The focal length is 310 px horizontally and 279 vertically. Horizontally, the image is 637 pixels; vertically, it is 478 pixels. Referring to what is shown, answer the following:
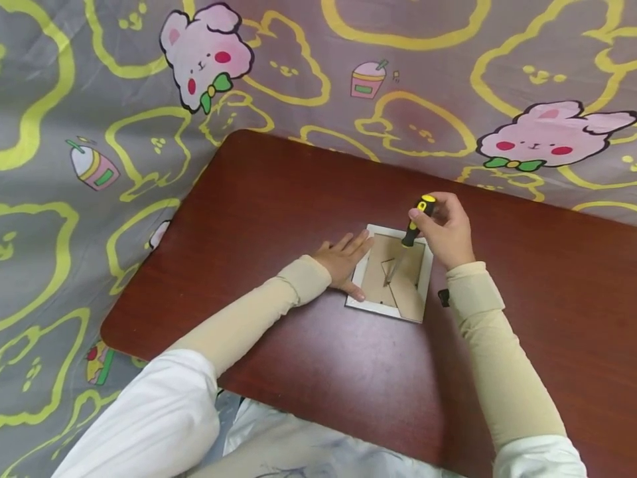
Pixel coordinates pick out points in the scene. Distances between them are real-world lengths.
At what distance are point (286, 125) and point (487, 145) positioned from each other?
1.401 ft

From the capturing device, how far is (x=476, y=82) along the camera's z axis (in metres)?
0.435

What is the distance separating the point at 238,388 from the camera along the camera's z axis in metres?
0.560

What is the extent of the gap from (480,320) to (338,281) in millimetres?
230

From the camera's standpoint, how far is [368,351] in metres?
0.569

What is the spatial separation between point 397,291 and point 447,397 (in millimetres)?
229

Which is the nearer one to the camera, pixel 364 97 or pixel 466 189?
pixel 364 97

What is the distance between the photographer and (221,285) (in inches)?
24.77

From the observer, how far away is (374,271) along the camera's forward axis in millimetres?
608

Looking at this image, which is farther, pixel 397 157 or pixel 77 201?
pixel 397 157

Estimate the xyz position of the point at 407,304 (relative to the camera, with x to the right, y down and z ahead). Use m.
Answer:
(0.163, 0.135, 0.568)

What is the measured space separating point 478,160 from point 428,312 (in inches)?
13.46

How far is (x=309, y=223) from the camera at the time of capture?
682 millimetres

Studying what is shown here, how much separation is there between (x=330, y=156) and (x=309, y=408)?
59.5 cm

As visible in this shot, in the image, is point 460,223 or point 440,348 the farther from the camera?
point 440,348

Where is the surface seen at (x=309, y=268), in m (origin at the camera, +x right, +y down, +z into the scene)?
(-0.014, 0.052, 0.503)

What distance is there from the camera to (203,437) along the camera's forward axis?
33.4 centimetres

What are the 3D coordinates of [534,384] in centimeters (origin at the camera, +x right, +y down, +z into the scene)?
(25.9, 19.3, 36.3)

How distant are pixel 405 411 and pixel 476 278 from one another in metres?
0.297

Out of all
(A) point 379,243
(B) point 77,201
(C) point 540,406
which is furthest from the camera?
(A) point 379,243

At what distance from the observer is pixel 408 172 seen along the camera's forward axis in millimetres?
741

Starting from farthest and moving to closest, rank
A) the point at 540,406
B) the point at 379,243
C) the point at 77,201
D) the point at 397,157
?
the point at 397,157 > the point at 379,243 > the point at 77,201 > the point at 540,406

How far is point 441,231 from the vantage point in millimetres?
437
